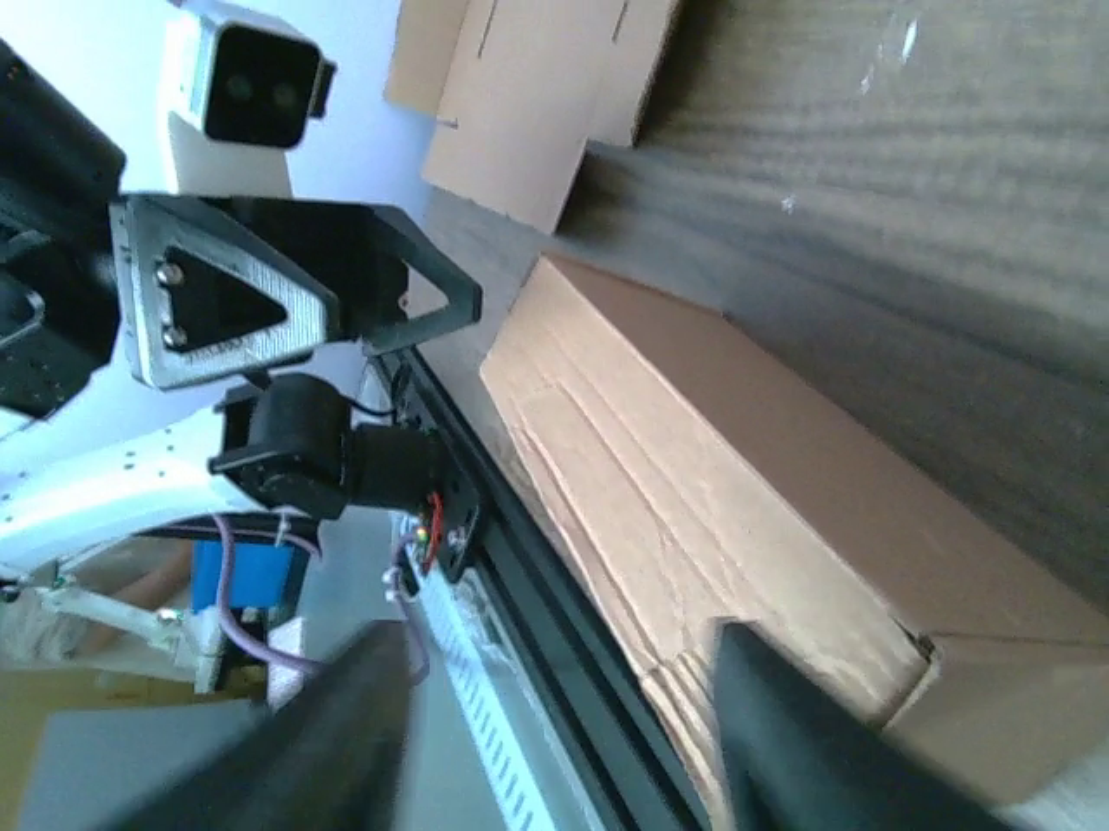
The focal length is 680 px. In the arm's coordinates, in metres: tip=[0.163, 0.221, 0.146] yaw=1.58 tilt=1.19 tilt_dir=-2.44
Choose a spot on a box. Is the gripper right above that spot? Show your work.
Box: at (711, 492)
Going straight down, the gripper lands at: (562, 659)
Error right in the picture ≈ -0.019 m (measured in the arm's xy plane; from this camera angle, the point appears right of the landing spot)
Error up in the picture ≈ 0.034 m
Picture right, in the arm's axes = (cos(yaw), sin(yaw)) = (cos(1.58), sin(1.58)) = (-0.009, 1.000)
Picture up, in the arm's axes = (-sin(yaw), cos(yaw)) = (-1.000, -0.009)
Move = error right × picture right + error up × picture up = -0.019 × (-0.009, 1.000) + 0.034 × (-1.000, -0.009) = (-0.034, -0.019) m
New position = tip + move = (0.163, 0.221) + (-0.034, -0.019) = (0.129, 0.202) m
Length of the move = √((-0.034)² + (-0.019)²) = 0.039 m
Lined up (within 0.02 m)? 0.039 ≥ 0.02, so no
